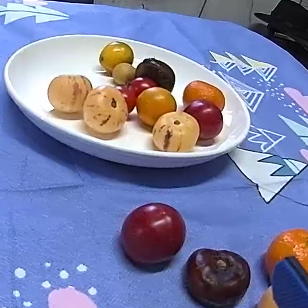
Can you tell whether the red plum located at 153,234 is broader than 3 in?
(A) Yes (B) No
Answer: B
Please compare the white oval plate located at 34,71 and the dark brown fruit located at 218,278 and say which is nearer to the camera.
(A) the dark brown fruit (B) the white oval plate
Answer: A
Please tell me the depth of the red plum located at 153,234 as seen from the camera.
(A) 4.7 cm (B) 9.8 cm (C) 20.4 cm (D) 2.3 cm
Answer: C
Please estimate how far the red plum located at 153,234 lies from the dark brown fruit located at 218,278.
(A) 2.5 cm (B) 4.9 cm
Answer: B
